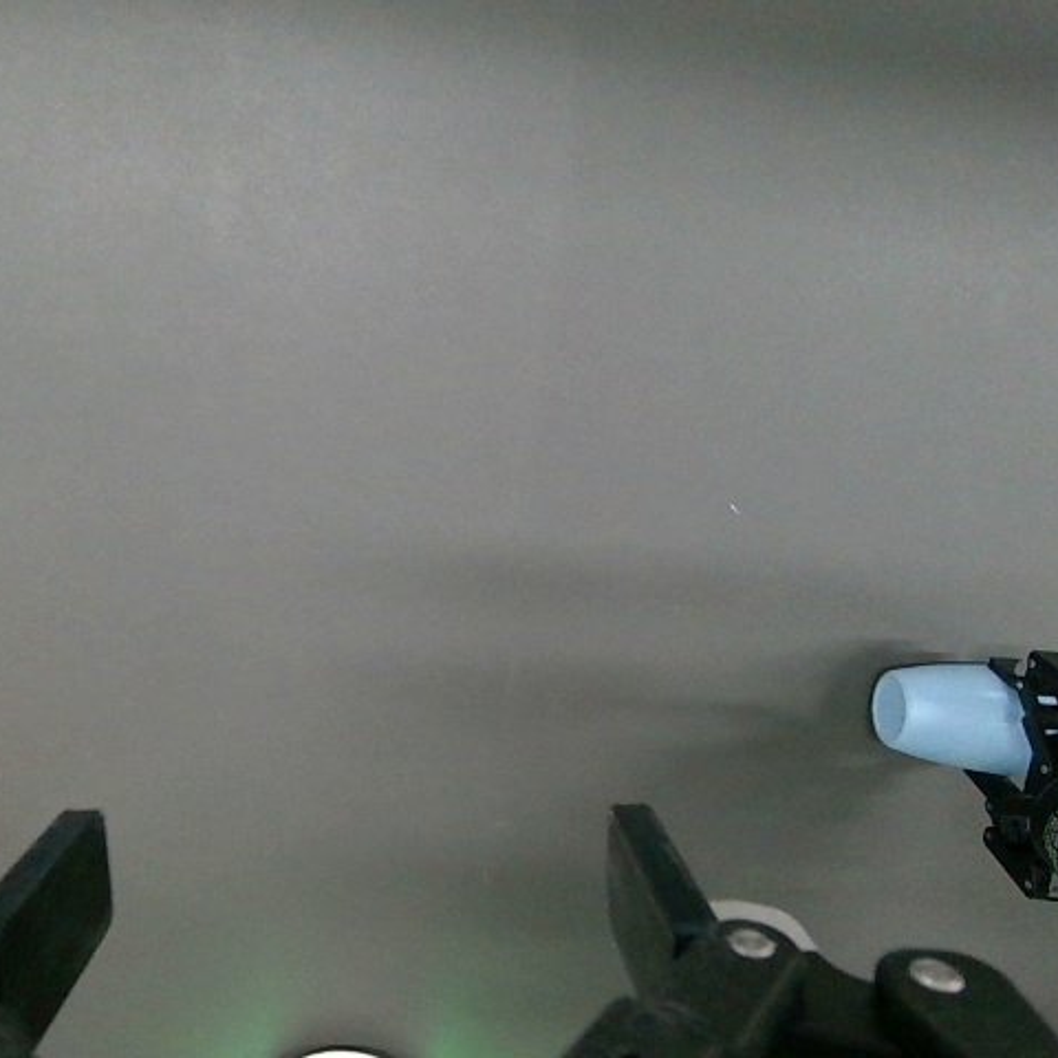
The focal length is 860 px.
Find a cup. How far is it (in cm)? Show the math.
Pixel: (951, 717)
Opposite edges: (945, 764), (963, 662)
Span in the image = √((963 − 945)² + (764 − 662)²) = 104 px
Physical span ≈ 6.8 cm
Depth = focal length × physical span ÷ span in the image = 860 × 6.8 ÷ 104 = 56.2 cm
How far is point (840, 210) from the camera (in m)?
0.535
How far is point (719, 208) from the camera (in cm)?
53.4
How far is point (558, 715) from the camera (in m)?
0.613
